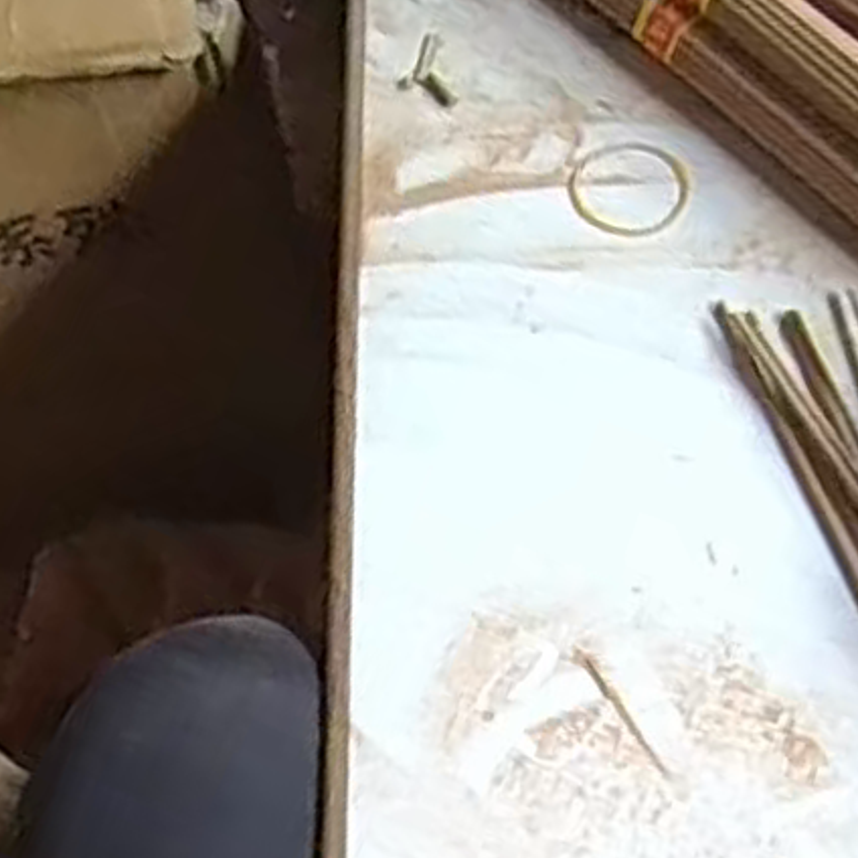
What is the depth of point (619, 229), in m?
0.527
